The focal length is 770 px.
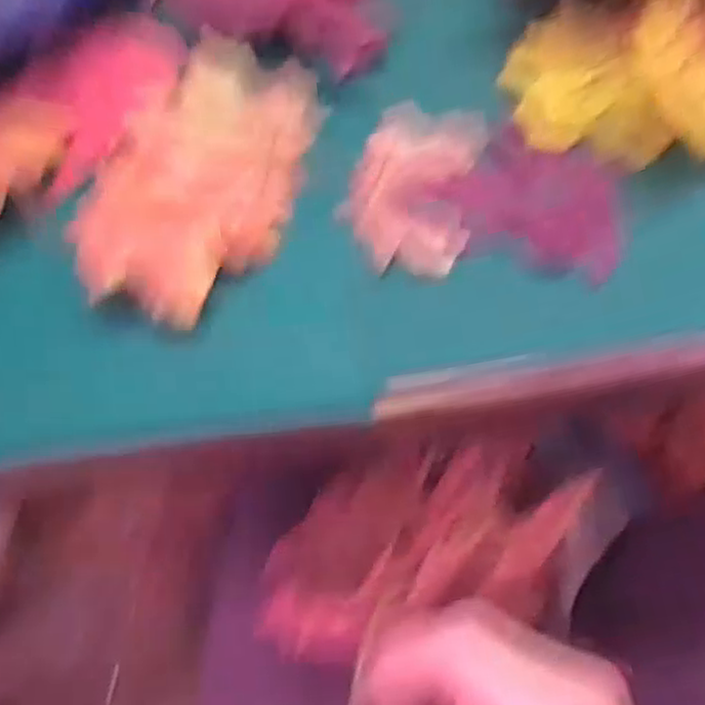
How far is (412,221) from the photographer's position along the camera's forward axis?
0.331m

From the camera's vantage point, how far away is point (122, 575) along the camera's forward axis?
2.913 ft

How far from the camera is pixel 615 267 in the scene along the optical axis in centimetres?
32.8

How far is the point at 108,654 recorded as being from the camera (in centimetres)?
88.3

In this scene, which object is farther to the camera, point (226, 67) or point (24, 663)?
point (24, 663)

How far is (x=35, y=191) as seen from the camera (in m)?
0.337

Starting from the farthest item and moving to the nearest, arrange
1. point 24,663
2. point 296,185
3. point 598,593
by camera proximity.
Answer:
point 24,663
point 598,593
point 296,185

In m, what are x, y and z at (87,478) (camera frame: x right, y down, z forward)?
(-0.296, 0.140, 0.859)

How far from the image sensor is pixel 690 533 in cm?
57.8

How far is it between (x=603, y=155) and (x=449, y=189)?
7.2 centimetres

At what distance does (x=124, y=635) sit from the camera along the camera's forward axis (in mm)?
889

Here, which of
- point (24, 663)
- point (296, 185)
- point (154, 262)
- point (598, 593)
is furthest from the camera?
point (24, 663)

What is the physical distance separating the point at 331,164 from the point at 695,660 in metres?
0.452

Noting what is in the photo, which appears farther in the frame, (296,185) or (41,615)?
(41,615)

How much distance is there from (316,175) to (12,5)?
0.493 feet

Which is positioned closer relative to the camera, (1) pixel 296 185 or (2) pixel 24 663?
(1) pixel 296 185

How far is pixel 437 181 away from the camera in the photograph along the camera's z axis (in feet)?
1.118

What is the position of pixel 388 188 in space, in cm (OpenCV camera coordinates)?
(1.6, -7.3, 34.0)

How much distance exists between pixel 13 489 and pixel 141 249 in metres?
0.595

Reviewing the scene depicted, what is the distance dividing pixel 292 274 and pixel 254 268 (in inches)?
0.63

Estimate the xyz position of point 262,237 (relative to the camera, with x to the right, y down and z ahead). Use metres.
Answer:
(-0.038, -0.049, 0.328)

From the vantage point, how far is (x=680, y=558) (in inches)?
22.71

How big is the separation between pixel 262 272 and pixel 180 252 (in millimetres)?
34
